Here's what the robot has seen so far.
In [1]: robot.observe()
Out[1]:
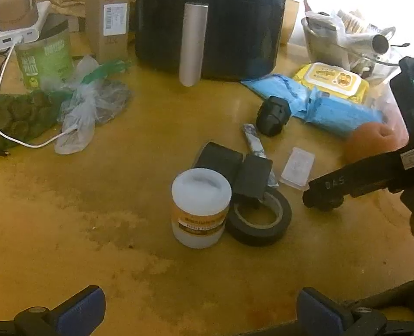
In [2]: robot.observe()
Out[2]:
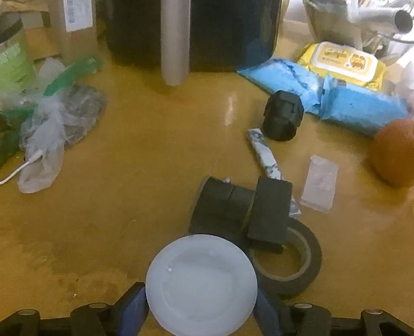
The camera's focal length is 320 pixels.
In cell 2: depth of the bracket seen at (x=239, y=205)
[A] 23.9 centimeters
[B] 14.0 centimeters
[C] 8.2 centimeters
[A]
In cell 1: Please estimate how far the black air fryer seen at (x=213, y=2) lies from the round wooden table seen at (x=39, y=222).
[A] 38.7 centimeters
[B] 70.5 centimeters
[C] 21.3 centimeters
[A]
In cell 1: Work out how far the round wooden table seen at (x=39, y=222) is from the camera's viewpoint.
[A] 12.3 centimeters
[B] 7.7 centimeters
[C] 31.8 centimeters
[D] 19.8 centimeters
[C]
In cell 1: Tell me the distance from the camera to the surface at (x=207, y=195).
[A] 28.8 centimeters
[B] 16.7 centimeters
[A]
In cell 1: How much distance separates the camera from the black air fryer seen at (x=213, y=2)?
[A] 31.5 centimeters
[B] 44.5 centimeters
[B]
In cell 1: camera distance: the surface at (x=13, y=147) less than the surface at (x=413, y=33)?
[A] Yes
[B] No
[A]
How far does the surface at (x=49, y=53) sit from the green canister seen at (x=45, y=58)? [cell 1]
1.1 centimeters.
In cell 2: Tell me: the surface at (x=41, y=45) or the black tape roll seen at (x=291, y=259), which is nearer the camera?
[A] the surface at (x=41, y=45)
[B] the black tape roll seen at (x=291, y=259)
[B]
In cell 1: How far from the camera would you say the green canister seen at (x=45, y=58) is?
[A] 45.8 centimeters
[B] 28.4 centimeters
[A]
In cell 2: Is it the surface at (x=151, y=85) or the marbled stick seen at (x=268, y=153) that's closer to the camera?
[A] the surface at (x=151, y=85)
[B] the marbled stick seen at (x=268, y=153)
[B]
